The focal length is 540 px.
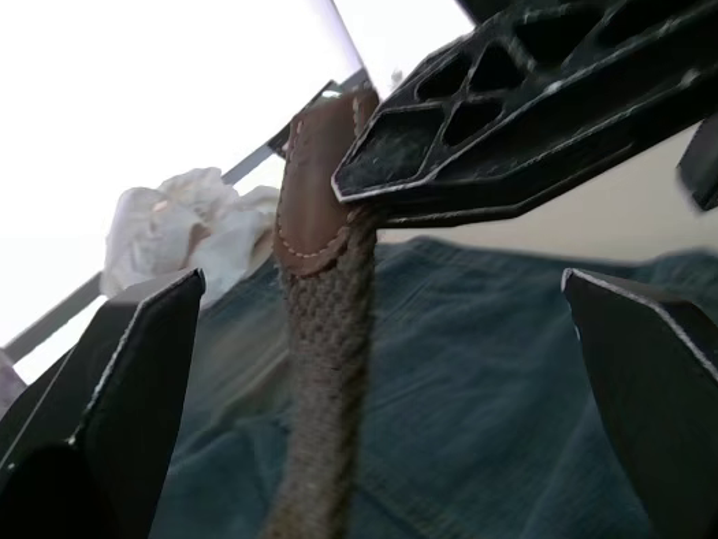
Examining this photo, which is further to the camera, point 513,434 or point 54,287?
point 54,287

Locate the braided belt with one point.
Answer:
(323, 378)

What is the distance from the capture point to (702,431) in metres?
0.07

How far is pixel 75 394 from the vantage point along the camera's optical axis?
62 millimetres

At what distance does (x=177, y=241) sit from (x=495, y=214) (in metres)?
0.50

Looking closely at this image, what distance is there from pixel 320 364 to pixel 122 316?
0.141 feet

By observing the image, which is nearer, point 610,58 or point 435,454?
point 610,58

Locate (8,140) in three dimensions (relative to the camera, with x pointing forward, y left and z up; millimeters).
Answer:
(792, 536, 197)

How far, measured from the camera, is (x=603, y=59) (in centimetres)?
8.5

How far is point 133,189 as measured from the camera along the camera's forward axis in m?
0.55

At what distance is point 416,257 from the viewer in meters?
0.40

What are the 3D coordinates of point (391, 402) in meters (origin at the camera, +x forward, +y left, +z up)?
(0.286, -0.017, -0.070)

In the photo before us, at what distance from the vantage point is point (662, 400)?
7.5 cm

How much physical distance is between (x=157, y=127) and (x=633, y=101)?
1041 mm

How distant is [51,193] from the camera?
32.50 inches

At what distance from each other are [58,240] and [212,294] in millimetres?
447

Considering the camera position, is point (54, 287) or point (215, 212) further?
point (54, 287)

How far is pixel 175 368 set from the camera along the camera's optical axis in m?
0.09
